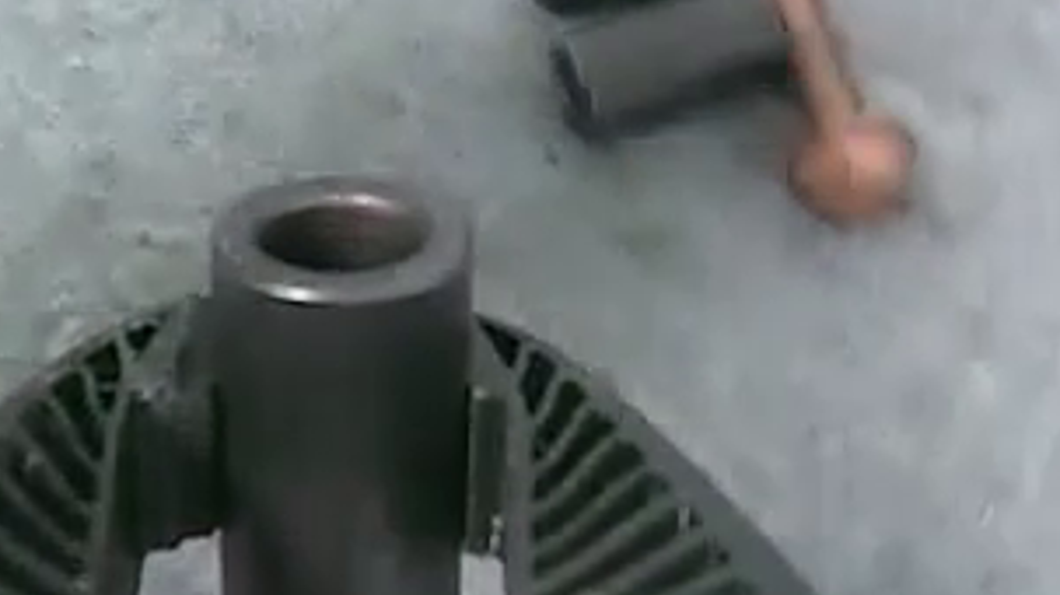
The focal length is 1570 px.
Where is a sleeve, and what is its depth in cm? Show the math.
Position in the image: (337, 526)
Edge pixels: (216, 438), (468, 447)
Apparent size = sqrt((468 - 216)^2 + (447 - 438)^2) = 252 px
True size: about 1.9 cm
Depth = focal length * true size / apparent size = 1570 * 1.9 / 252 = 11.8 cm
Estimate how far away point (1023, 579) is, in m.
0.222
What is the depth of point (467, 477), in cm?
12.4
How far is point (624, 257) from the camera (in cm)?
24.7
